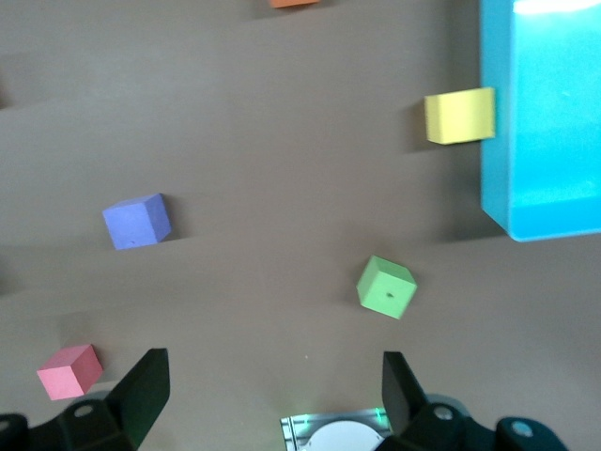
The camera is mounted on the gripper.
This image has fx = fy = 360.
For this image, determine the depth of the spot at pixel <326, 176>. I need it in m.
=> 0.530 m.
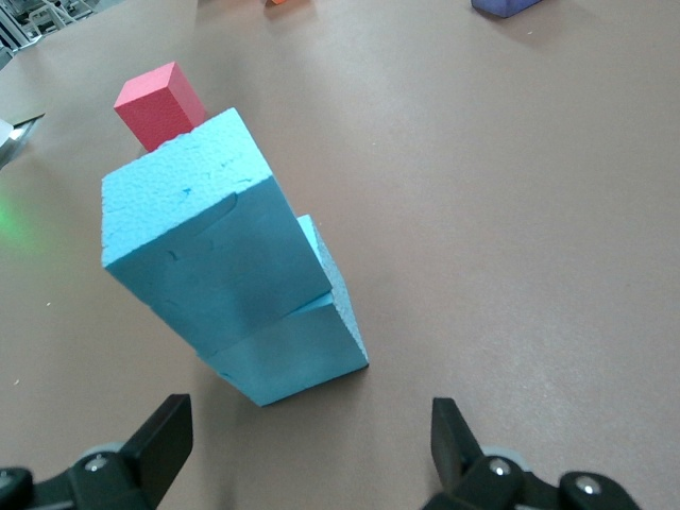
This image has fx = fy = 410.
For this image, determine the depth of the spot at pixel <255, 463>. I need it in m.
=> 0.199 m.
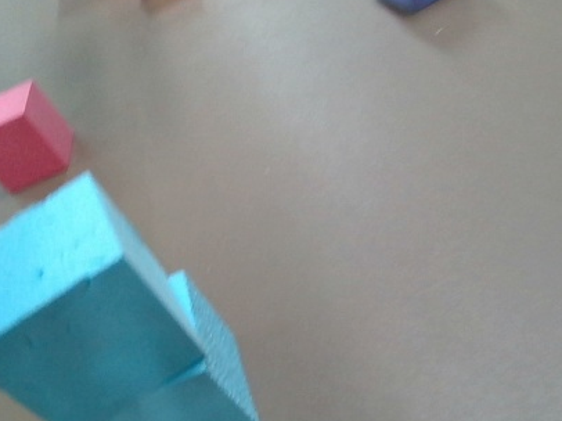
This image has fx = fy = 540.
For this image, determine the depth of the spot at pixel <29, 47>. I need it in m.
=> 0.753 m.
